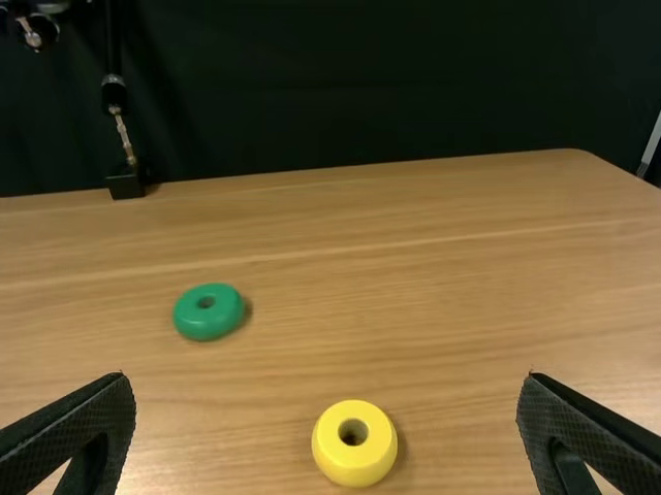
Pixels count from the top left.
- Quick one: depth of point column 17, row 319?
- 14.1 inches.
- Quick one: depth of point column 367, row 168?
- 23.7 inches.
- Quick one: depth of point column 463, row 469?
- 8.8 inches.
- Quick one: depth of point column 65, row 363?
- 12.2 inches.
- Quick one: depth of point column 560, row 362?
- 11.1 inches.
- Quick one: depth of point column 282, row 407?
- 10.5 inches.
